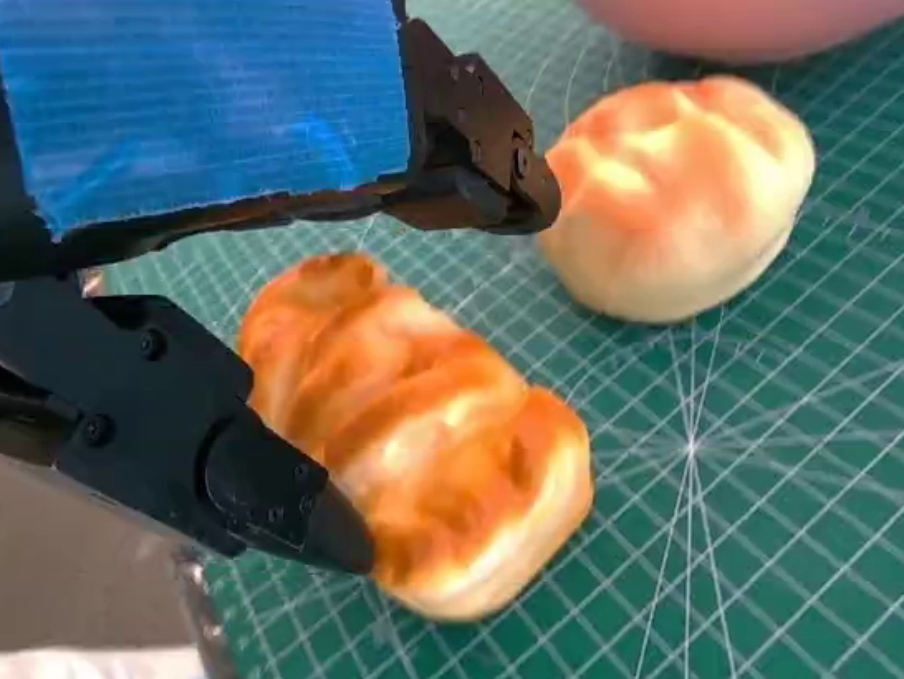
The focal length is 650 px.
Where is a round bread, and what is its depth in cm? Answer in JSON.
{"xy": [679, 191], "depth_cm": 16.6}
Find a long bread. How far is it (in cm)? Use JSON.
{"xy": [406, 431], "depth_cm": 13.4}
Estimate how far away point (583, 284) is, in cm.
19.0
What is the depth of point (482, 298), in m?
0.225
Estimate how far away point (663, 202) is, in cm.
16.7
